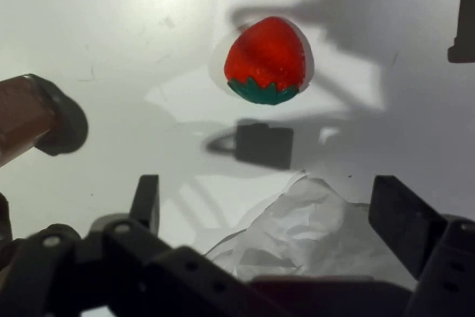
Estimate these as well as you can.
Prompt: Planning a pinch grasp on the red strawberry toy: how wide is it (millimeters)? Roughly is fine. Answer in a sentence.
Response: From the image, the width of the red strawberry toy is estimated at 46 mm.

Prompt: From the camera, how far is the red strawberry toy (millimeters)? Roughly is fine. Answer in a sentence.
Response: Measured from the camera, the red strawberry toy is 211 mm away.

